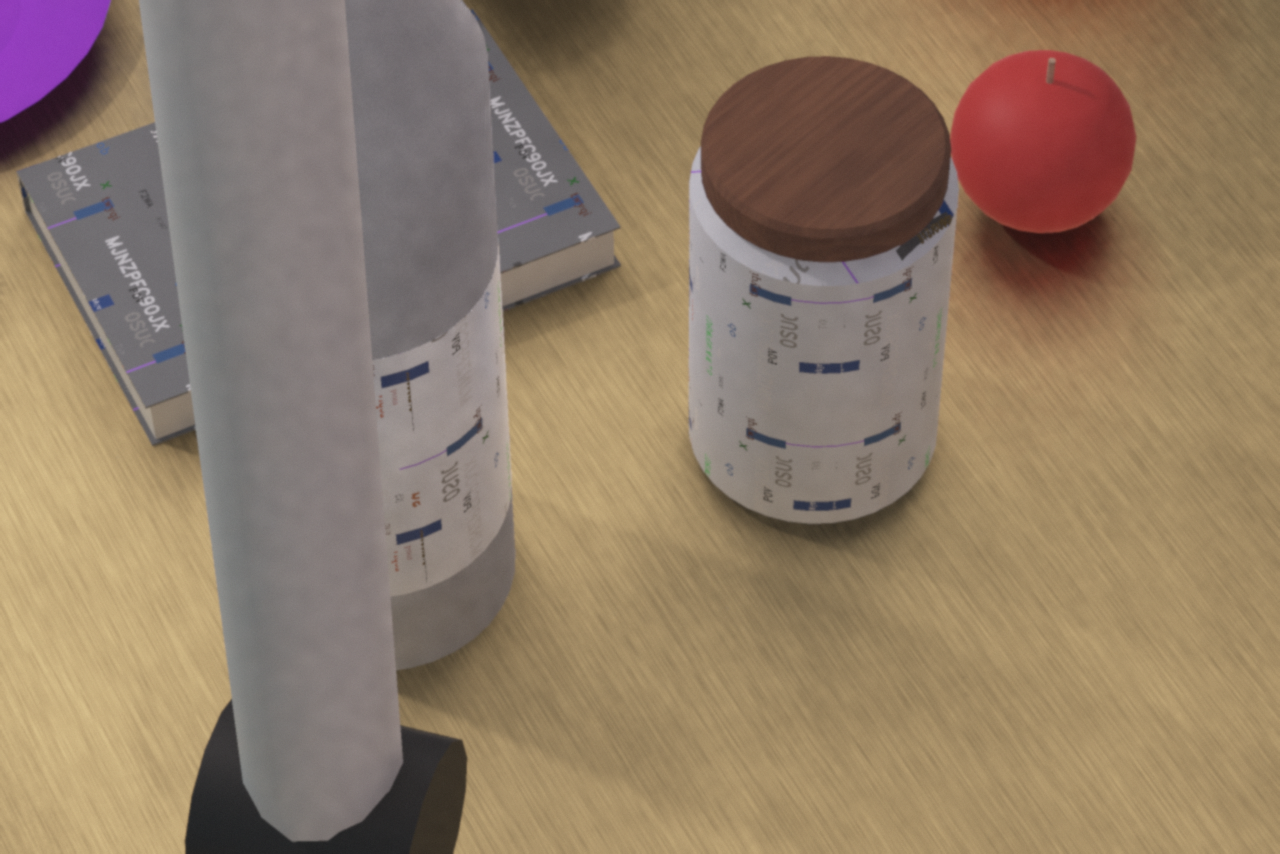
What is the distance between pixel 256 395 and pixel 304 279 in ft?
0.13

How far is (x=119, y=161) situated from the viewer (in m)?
1.30

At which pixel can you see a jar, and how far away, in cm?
[819, 288], 111.9 cm

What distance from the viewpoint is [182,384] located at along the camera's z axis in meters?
1.23

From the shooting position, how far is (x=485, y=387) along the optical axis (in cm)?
110.7

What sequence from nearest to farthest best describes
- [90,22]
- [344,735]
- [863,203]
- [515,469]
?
[344,735]
[863,203]
[515,469]
[90,22]

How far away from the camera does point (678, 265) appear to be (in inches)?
50.82

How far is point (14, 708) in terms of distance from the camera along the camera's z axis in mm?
1174

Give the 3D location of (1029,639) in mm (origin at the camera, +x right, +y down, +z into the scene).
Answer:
(126, 69, 1188)

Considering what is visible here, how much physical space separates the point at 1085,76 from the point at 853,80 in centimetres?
15.0

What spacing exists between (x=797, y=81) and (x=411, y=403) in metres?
0.17

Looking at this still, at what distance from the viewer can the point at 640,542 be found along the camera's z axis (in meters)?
1.21

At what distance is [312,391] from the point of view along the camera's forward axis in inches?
33.87

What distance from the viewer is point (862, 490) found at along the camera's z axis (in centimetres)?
120.1

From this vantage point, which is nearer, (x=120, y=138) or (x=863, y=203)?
(x=863, y=203)

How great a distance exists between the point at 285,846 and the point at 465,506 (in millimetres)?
170

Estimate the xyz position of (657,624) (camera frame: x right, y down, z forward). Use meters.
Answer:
(0.006, 0.064, 1.193)
